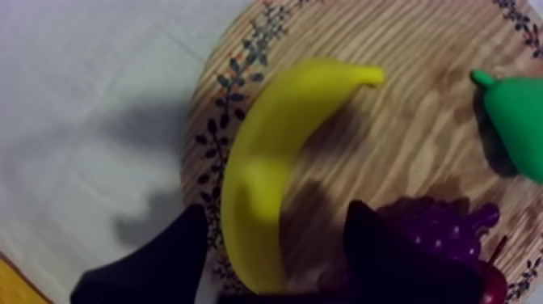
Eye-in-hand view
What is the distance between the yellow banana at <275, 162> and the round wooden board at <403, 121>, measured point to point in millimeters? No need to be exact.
94
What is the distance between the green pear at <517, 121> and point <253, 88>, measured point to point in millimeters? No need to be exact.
172
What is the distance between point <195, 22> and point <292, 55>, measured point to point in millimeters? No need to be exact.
68
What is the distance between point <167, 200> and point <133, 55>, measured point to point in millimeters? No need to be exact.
102
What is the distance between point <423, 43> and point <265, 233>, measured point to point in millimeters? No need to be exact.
160
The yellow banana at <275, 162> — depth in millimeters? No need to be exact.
158
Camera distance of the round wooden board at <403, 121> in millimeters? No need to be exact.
191
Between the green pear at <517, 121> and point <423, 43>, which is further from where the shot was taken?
point <423, 43>
